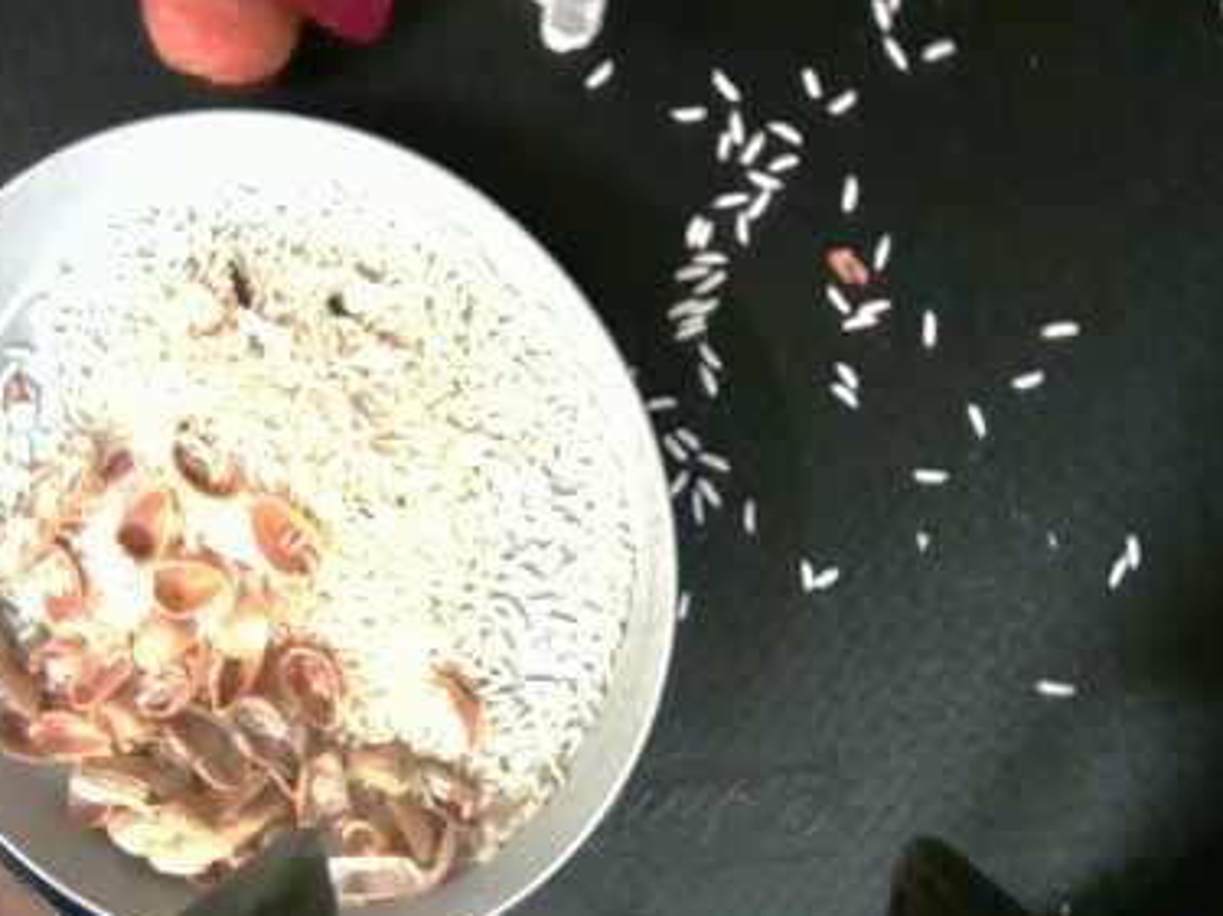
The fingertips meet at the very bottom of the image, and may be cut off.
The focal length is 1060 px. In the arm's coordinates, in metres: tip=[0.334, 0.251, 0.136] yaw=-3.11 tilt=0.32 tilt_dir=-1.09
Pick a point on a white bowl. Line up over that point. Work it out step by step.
White bowl: pixel (151, 164)
Where the gripper would land: (682, 591)
Gap right in the picture ≈ -0.111 m
Gap up in the picture ≈ 0.087 m
Picture right, in the arm's axes = (cos(yaw), sin(yaw)) = (cos(-3.11), sin(-3.11)) = (-1.000, -0.032)
Picture up, in the arm's axes = (-sin(yaw), cos(yaw)) = (0.032, -1.000)
Move = gap right × picture right + gap up × picture up = -0.111 × (-1.000, -0.032) + 0.087 × (0.032, -1.000) = (0.114, -0.083) m
Target = tip + move = (0.334, 0.251) + (0.114, -0.083) = (0.448, 0.168) m
Distance to move = √(0.114² + (-0.083)²) = 0.141 m
Lined up before the move (within 0.02 m)? 0.141 ≥ 0.02, so no
